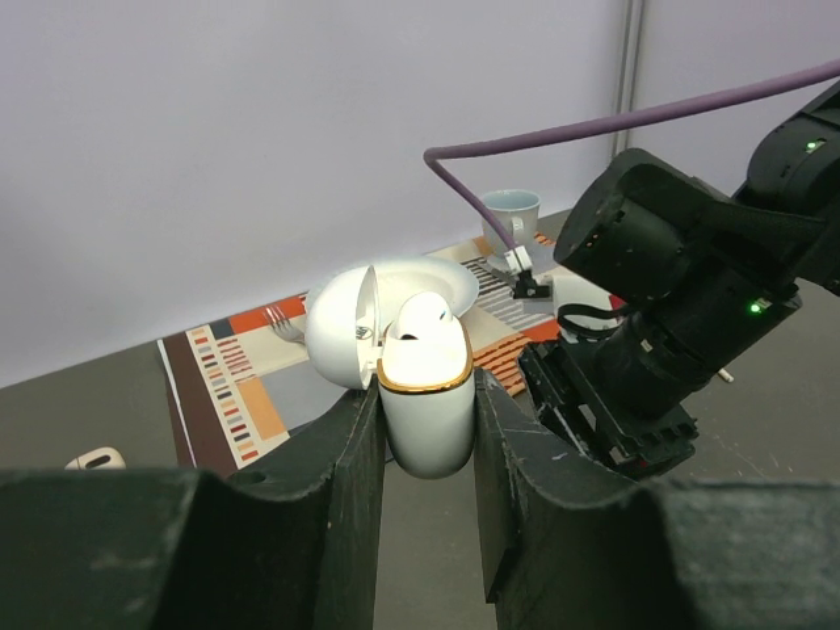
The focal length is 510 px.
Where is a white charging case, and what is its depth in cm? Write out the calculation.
Position in the image: (421, 360)
Edges: (332, 280), (473, 441)
Size in the image = √((473 − 332)² + (441 − 280)²) = 214 px
Real size ≈ 5.4 cm
Depth = focal length × real size ÷ size in the image = 510 × 5.4 ÷ 214 = 12.9 cm
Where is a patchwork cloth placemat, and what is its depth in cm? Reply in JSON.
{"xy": [246, 387], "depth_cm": 53.9}
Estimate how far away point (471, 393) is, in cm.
12.1
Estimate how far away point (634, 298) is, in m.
0.259
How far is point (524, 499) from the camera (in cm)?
6.6
